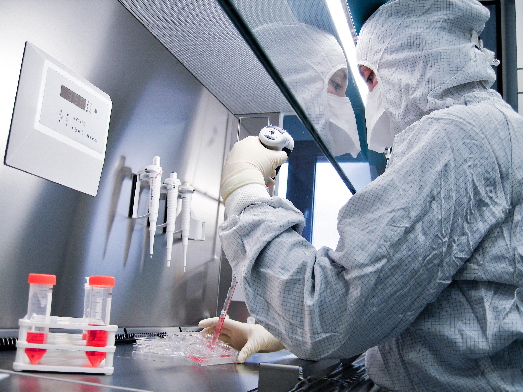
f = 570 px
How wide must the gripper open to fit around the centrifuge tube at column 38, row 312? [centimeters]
Around 3.2 centimeters.
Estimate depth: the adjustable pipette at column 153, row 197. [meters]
Around 1.286 meters.
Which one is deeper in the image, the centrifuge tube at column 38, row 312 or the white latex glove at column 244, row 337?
The white latex glove.
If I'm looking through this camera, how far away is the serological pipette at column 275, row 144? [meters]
Around 0.956 meters.
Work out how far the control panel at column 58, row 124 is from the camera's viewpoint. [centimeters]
Around 105.3 centimeters.
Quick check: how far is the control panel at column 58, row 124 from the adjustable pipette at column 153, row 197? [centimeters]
Around 30.1 centimeters.
